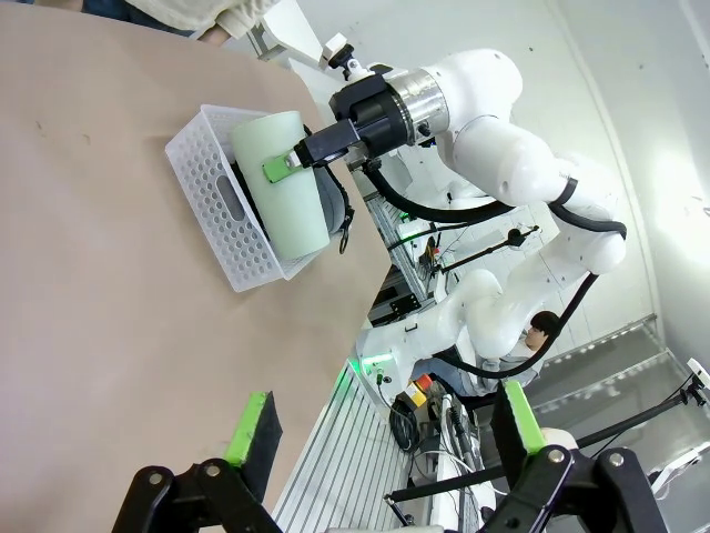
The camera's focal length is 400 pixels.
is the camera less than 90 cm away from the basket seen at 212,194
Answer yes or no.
Yes
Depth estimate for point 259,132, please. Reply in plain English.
It's roughly 40.8 cm from the lens.
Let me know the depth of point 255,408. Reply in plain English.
12.4 cm or so.
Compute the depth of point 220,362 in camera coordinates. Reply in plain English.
Roughly 38.4 cm.
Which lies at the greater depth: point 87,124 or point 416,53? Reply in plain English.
Point 416,53.
